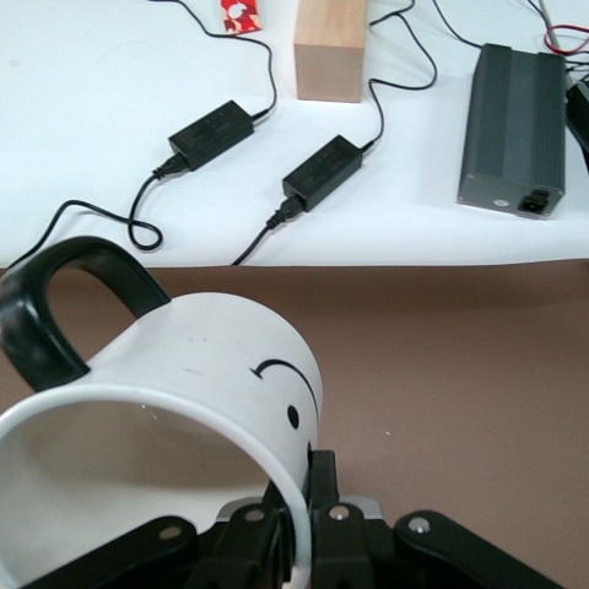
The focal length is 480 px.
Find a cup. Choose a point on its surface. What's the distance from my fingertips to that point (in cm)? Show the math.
Where the fingertips would meet: at (307, 479), depth ≈ 16.4 cm
Cup: at (193, 411), depth ≈ 11.7 cm
Forward = object depth − fingertip depth = 11.7 − 16.4 = -4.7 cm
Right of the fingertips ≈ -2.5 cm
Down from the fingertips ≈ -3.5 cm
Distance = √(forward² + right² + down²) = √((-4.7)² + (-2.5)² + (-3.5)²) = 6.4 cm
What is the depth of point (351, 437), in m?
0.49
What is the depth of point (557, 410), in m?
0.51
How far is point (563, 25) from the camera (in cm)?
77.7
